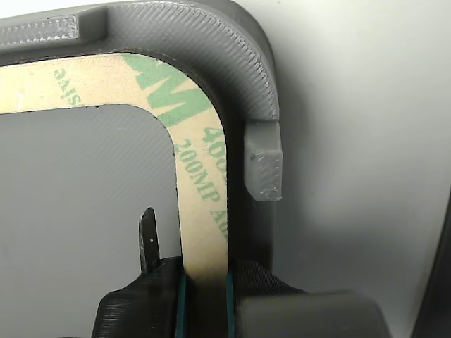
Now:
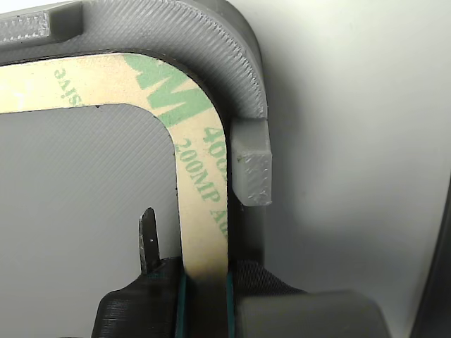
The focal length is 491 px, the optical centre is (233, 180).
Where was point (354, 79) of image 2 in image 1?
[360, 86]
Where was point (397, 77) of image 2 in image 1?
[401, 84]
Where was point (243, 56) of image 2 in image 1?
[258, 62]
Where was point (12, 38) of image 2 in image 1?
[42, 38]
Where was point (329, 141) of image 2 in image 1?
[336, 144]
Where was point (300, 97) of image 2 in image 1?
[309, 101]
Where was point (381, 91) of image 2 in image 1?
[386, 98]
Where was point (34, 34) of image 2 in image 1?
[63, 36]
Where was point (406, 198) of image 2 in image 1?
[408, 201]
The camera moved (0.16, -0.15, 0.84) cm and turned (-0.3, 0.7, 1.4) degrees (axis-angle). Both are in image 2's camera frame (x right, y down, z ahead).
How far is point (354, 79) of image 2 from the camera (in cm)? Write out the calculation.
Match in image 1: (360, 86)
Lens distortion: too large to triangulate
Estimated depth ≈ 16.1 cm
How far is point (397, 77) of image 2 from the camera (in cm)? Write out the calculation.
Match in image 1: (401, 84)
Lens distortion: too large to triangulate
Estimated depth ≈ 15.9 cm
